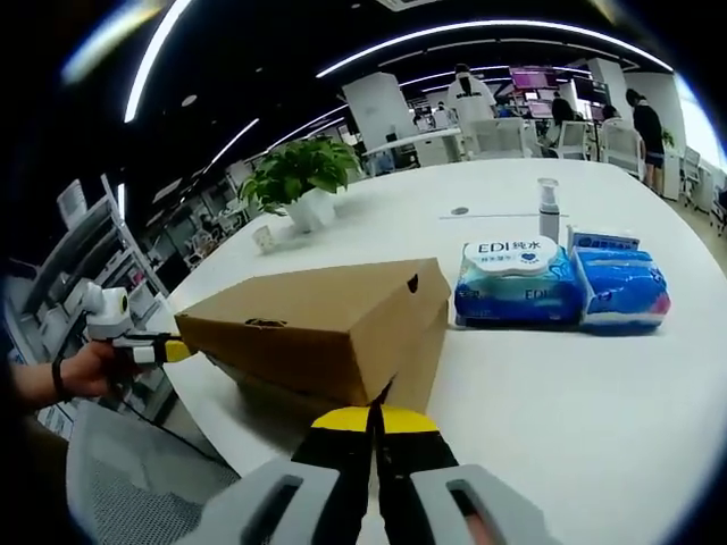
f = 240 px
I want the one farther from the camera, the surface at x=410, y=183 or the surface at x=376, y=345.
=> the surface at x=410, y=183
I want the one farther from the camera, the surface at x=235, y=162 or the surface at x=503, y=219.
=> the surface at x=235, y=162
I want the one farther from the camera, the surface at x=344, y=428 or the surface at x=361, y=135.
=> the surface at x=361, y=135
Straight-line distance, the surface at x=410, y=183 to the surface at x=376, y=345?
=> 84.1 cm
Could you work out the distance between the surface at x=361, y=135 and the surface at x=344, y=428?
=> 578.3 cm
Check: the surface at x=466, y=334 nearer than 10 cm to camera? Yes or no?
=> no
